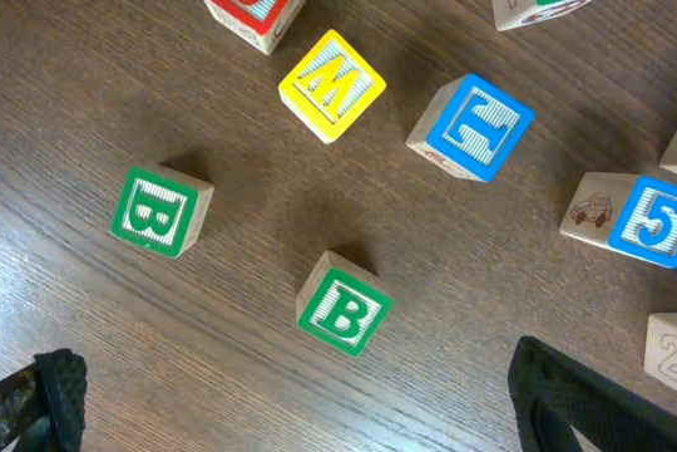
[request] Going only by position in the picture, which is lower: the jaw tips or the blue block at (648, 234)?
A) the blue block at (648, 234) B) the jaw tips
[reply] B
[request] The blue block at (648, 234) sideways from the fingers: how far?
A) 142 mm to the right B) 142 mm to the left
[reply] A
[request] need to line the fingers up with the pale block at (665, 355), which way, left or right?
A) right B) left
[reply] A
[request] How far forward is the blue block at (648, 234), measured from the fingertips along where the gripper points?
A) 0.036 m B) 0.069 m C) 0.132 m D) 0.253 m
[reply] B
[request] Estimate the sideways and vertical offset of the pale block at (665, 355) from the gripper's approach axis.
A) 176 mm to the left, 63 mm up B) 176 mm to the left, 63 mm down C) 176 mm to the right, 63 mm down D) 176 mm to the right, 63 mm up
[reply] C
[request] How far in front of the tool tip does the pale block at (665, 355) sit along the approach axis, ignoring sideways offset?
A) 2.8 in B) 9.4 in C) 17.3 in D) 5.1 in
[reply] A
